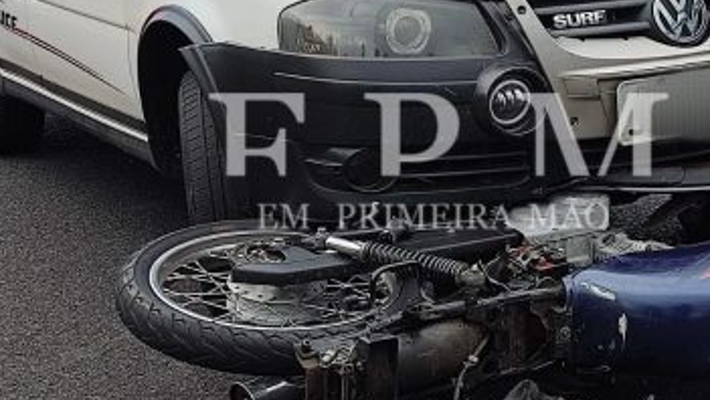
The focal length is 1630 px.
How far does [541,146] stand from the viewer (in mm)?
4107

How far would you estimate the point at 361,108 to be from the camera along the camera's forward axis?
4.07m

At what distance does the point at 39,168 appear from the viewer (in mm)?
7395

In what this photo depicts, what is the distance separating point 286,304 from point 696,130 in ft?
3.80

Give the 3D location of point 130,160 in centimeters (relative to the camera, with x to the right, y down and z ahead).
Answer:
(-102, -18, 743)

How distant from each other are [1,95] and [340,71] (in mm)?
3547

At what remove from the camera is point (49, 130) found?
8160mm

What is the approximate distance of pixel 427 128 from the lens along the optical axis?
406 cm

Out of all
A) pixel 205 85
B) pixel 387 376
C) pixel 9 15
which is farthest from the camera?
pixel 9 15

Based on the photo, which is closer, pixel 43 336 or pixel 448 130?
pixel 448 130

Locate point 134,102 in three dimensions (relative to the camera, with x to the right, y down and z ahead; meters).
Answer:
(-0.71, -0.32, 5.28)

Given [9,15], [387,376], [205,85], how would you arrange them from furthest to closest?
[9,15]
[205,85]
[387,376]

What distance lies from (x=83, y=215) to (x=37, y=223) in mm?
185

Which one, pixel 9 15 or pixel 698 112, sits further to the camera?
pixel 9 15

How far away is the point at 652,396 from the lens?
4.02 m

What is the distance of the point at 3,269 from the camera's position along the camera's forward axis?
5848 mm

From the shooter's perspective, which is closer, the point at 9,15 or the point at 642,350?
the point at 642,350

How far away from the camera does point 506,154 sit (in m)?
4.11

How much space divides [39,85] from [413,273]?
294cm

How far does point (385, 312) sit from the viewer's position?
150 inches

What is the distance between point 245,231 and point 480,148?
684 mm

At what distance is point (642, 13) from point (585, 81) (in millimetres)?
272

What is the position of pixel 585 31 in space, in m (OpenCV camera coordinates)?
(0.59, -0.43, 4.14)
